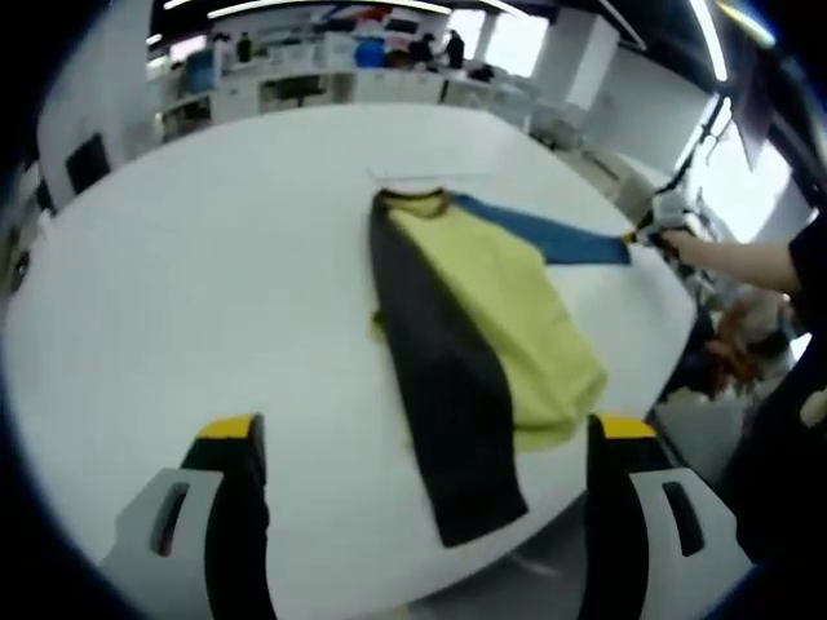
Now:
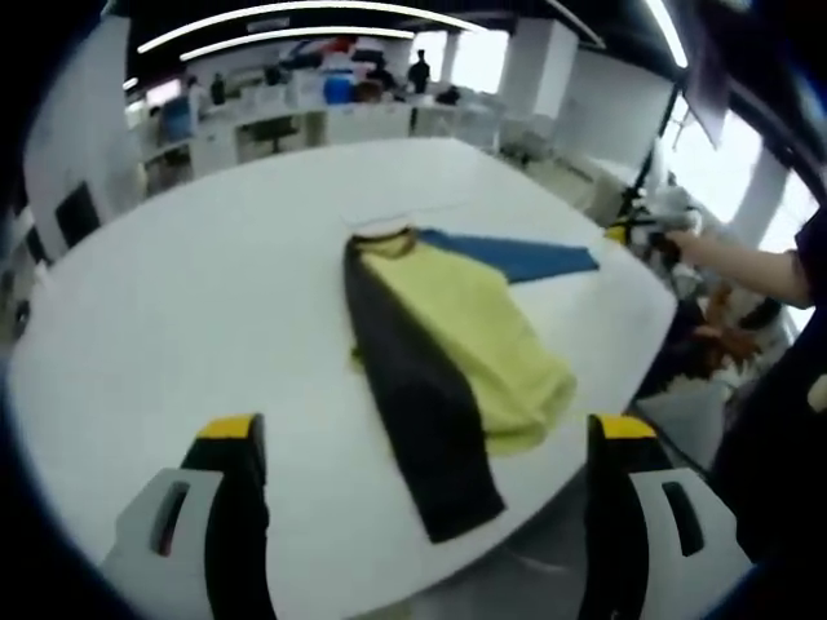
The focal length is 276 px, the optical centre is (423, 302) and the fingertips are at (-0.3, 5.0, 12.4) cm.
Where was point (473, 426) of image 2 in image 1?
[503, 417]
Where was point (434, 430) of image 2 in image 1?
[461, 418]
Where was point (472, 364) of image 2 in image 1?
[505, 345]
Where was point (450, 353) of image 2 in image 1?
[483, 329]
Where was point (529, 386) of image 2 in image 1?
[564, 376]
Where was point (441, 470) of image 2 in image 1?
[463, 465]
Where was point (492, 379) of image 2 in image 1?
[526, 363]
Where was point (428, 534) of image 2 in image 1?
[441, 535]
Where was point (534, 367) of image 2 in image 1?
[569, 355]
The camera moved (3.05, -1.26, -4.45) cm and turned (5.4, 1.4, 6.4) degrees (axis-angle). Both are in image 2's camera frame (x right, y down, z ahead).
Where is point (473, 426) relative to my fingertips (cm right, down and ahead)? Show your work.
Match in image 1: (503, 417)
Lens distortion: too large to triangulate
Depth by eye: about 28.2 cm
Right of the camera: about 5.5 cm
Down from the camera: about 13.8 cm
Offset = (right, down, depth) - fingertips = (5.5, 13.8, 28.2) - (-0.3, 5.0, 12.4) = (5.8, 8.8, 15.8) cm
If I closed now, would that point be between the fingertips? no
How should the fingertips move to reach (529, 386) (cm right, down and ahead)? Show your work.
Match in image 1: (564, 376)
Lens distortion: too large to triangulate
Depth by eye: about 31.9 cm
Right of the camera: about 13.3 cm
Down from the camera: about 10.6 cm
Offset = (right, down, depth) - fingertips = (13.3, 10.6, 31.9) - (-0.3, 5.0, 12.4) = (13.6, 5.6, 19.5) cm
If I closed now, would that point be between the fingertips? no
